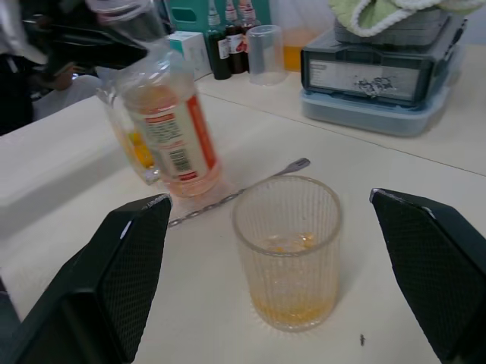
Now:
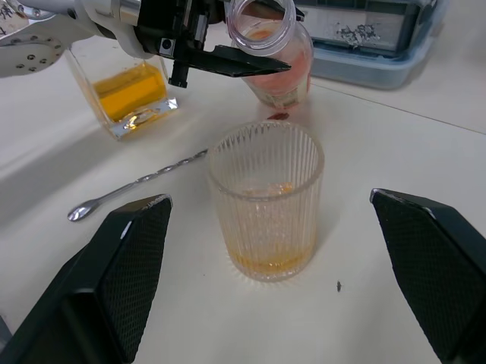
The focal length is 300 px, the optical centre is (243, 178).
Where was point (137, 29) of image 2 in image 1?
moved
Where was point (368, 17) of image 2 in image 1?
[384, 71]
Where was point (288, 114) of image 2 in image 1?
[309, 161]
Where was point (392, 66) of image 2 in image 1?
[410, 115]
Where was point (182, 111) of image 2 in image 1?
hidden
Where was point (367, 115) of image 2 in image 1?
[387, 162]
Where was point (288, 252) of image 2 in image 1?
[309, 303]
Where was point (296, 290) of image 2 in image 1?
[318, 341]
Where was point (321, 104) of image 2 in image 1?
[341, 151]
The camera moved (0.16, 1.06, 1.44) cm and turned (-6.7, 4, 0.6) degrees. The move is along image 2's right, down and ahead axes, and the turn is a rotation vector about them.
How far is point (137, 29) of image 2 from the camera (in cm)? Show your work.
Same point in image 1: it moved, so can't triangulate
Depth by eye: about 21.8 cm
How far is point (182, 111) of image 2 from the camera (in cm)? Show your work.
Same point in image 1: hidden, so can't triangulate
Depth by eye: about 37.6 cm
